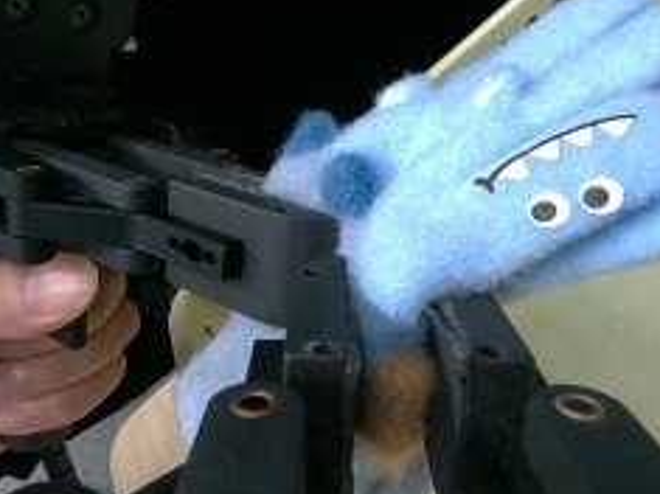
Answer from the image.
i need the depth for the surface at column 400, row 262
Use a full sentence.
The surface at column 400, row 262 sits 9.8 cm from the camera.
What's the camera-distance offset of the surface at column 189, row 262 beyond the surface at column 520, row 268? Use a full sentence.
From the camera, the surface at column 189, row 262 is more distant than the surface at column 520, row 268 by 2.7 cm.
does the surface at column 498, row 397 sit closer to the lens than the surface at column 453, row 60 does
yes
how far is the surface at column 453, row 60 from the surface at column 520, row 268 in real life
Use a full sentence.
The distance separating the surface at column 520, row 268 and the surface at column 453, row 60 is roughly 18.8 cm.
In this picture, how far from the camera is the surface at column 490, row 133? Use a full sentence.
The camera sees the surface at column 490, row 133 at a depth of 11.5 cm.
